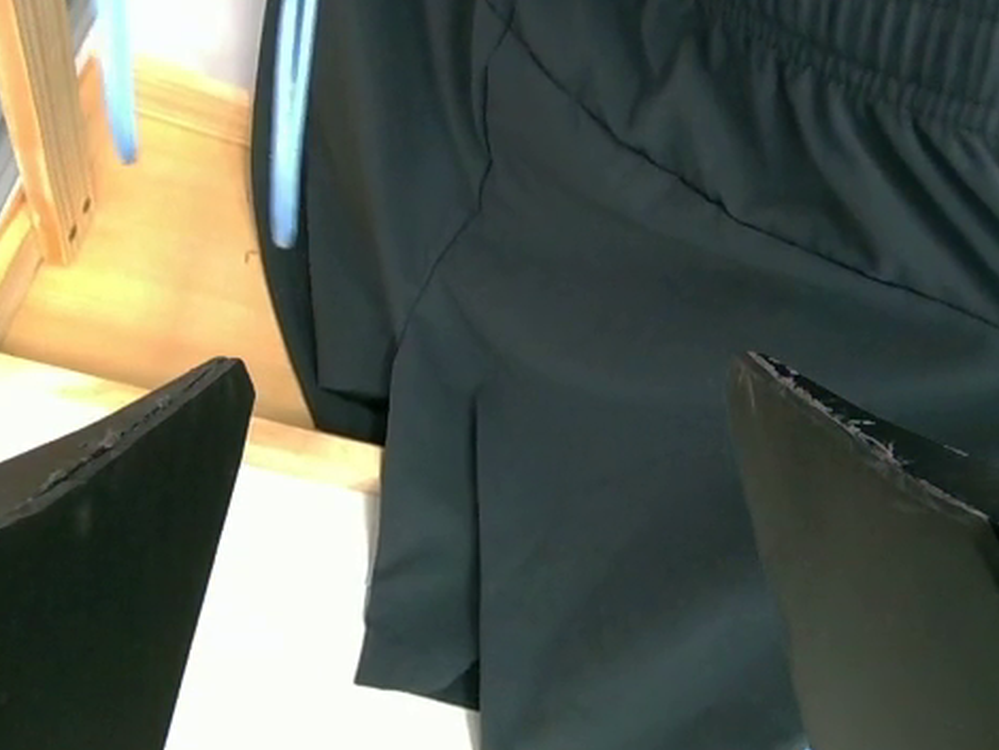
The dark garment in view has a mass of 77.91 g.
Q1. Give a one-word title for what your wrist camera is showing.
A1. Clothing

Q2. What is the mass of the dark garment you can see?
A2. The dark garment has a mass of 77.91 g.

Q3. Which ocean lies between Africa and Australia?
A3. The Indian Ocean

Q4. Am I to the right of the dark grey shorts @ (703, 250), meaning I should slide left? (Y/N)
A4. N

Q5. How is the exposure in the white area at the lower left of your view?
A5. Very bright, overexposed

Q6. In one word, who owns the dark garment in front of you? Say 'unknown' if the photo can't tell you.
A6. Unknown

